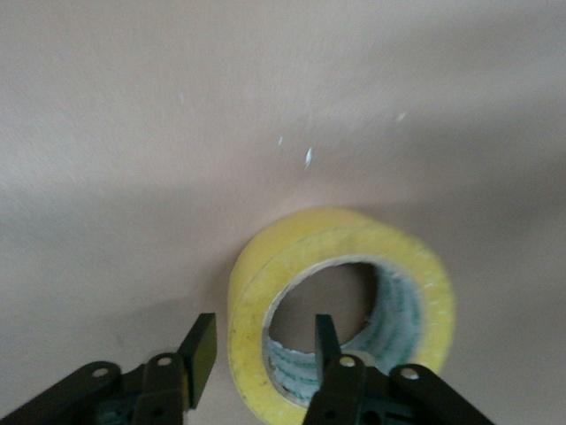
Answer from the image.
The camera depth at the tape at (340, 293) is 19 cm.
The spot at pixel (353, 251) sits 15 cm from the camera.
From the lens, the spot at pixel (115, 251) is about 17 cm away.
In the depth comparison of the spot at pixel (118, 205) and the spot at pixel (448, 191), the closer one is the spot at pixel (118, 205).
Looking through the camera, the spot at pixel (237, 71) is about 17 cm away.
The spot at pixel (389, 104) sits 18 cm from the camera.
